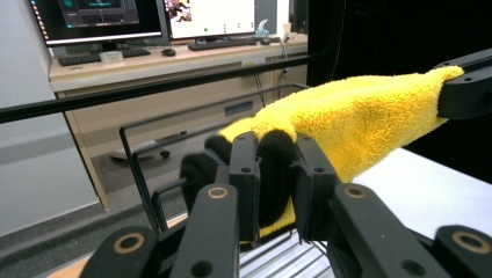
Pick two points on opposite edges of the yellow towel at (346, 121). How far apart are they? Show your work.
Physical size ~ 4.9 cm
Opposite edges: (335, 82), (362, 170)
Size in the image = sqrt((362 - 335)**2 + (170 - 82)**2) = 92 px
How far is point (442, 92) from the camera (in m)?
0.133
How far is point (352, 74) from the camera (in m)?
1.515
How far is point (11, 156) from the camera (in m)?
1.036
